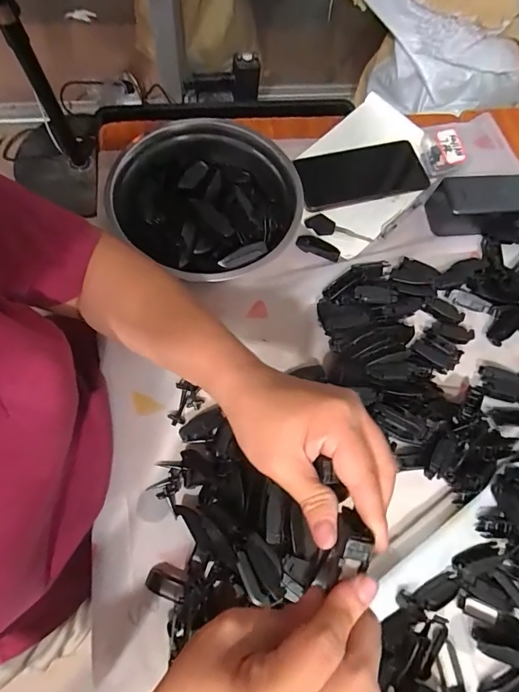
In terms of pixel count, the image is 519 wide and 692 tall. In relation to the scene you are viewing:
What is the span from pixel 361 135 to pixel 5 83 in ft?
3.68

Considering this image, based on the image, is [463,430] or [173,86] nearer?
[463,430]

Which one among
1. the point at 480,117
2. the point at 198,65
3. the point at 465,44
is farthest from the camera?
the point at 198,65

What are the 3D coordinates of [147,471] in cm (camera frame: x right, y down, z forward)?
(-10.7, 12.0, 39.0)

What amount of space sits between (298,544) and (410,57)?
1089 millimetres

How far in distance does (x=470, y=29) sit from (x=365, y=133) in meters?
0.64

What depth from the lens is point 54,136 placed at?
107.4cm

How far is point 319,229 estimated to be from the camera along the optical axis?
0.49 meters

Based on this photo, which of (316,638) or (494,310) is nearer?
(316,638)

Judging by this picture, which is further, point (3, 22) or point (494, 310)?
point (3, 22)

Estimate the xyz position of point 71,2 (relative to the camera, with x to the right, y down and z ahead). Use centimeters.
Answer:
(-61.6, -112.5, 133.0)

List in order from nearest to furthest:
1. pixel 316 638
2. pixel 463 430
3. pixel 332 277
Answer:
pixel 316 638
pixel 463 430
pixel 332 277

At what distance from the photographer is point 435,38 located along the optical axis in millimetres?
912

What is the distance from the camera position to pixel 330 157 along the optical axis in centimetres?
52.0

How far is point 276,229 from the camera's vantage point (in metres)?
0.46

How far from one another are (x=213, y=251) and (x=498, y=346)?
13.21 inches

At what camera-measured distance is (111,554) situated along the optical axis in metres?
0.36

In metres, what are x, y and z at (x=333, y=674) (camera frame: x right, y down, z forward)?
(0.033, 0.145, 0.179)

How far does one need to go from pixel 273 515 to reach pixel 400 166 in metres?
0.44

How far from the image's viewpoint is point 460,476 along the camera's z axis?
403mm

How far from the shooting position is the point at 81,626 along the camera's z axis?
1.400 ft

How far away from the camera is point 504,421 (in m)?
0.43

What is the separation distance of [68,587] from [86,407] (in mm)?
165
